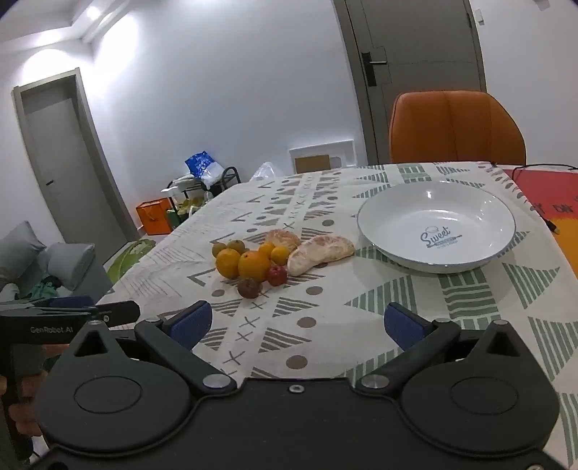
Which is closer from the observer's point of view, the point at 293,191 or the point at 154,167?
the point at 293,191

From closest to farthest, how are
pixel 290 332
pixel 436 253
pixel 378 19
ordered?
1. pixel 290 332
2. pixel 436 253
3. pixel 378 19

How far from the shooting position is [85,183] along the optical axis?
2.041 m

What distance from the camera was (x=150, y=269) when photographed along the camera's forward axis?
0.427 m

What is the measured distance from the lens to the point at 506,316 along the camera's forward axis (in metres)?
0.192

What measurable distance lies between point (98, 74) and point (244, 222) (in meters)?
2.904

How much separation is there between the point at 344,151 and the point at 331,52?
0.694m

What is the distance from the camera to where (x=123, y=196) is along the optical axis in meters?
2.427

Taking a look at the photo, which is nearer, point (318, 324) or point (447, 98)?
point (318, 324)

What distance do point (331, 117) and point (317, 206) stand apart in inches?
56.41

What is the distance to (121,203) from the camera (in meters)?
2.374

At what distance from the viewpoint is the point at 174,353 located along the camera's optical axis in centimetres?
6.6

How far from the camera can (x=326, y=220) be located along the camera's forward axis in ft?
1.372

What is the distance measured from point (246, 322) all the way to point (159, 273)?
22.3 cm

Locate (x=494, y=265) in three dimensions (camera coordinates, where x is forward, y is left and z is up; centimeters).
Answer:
(25.0, -22.8, -3.1)

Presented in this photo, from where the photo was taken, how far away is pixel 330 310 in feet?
0.873

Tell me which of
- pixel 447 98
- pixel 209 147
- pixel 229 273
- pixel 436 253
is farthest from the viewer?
pixel 209 147

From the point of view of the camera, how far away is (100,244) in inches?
87.98

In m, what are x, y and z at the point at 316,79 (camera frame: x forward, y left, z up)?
(1.548, -0.126, 1.047)

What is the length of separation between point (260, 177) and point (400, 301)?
5.482 ft

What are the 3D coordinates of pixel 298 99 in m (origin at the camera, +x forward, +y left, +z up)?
(1.657, -0.008, 0.940)

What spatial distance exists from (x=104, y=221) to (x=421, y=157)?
2.852m

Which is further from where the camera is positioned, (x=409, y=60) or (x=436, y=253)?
(x=409, y=60)
